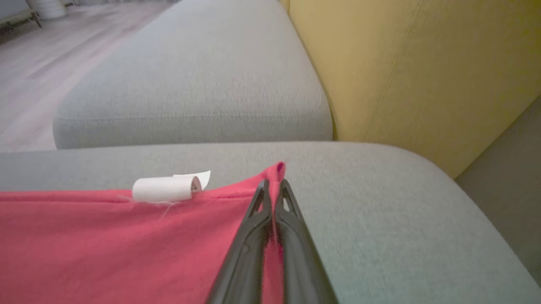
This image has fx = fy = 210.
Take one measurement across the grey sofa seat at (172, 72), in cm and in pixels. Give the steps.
Physical span ≈ 48.9 cm
Opposite edges: (87, 75), (312, 68)
Span in pixels = √((312 - 87)² + (75 - 68)²) = 225 px
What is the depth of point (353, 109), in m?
0.38
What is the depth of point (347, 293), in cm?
14.8
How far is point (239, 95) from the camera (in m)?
0.38
